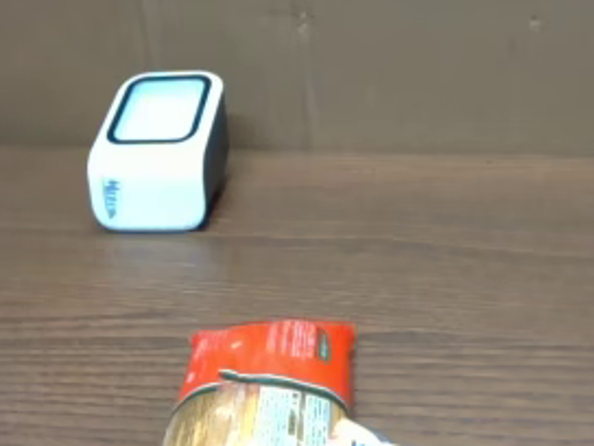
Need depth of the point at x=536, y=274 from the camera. approx. 45.2 cm
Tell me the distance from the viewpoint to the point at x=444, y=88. approx. 59.8 cm
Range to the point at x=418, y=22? approx. 57.7 cm
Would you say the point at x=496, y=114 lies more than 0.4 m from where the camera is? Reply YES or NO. YES
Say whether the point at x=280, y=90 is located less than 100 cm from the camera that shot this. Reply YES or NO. YES
